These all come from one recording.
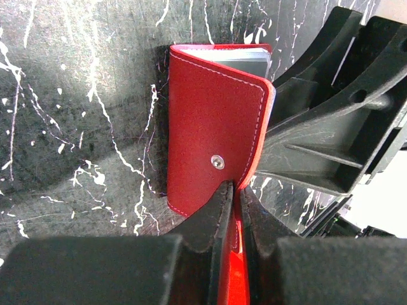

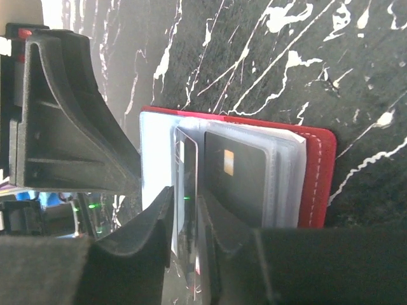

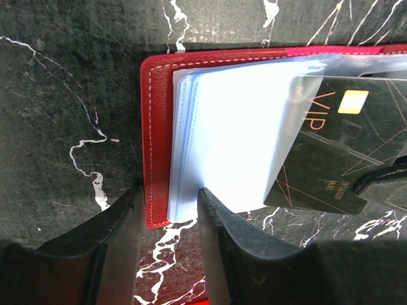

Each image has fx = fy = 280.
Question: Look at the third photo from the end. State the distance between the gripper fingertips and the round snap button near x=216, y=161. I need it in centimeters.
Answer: Measured at the fingertips, my distance to the round snap button near x=216, y=161 is 1.8 centimeters.

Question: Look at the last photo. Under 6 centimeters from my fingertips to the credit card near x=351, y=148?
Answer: no

